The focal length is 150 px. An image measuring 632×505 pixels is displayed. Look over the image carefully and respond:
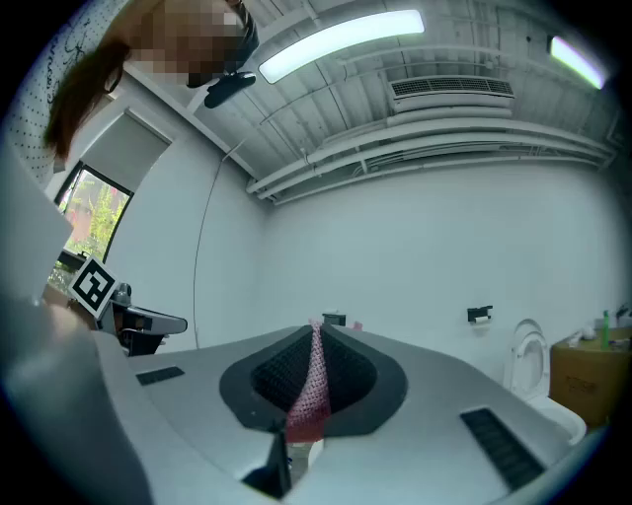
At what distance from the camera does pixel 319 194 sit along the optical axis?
1.84 m

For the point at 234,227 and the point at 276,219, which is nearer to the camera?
the point at 234,227

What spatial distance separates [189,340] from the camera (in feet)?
3.25

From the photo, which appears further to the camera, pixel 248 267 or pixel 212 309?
pixel 248 267

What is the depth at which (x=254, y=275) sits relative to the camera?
5.944 feet

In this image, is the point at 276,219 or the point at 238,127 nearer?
the point at 238,127

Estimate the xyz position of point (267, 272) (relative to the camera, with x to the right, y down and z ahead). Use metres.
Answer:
(-0.624, 0.260, 1.772)

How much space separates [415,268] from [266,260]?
1.64 meters

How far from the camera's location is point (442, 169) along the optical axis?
1195 millimetres

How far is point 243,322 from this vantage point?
1.55m

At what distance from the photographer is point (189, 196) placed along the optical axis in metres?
1.15

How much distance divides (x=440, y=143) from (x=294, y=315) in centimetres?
220.3

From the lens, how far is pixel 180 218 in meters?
1.08

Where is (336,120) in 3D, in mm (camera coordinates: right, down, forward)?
(193, -1380, 1269)

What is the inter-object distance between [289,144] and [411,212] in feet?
5.03

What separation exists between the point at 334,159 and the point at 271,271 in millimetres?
1476

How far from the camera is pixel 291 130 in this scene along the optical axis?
139.5 centimetres
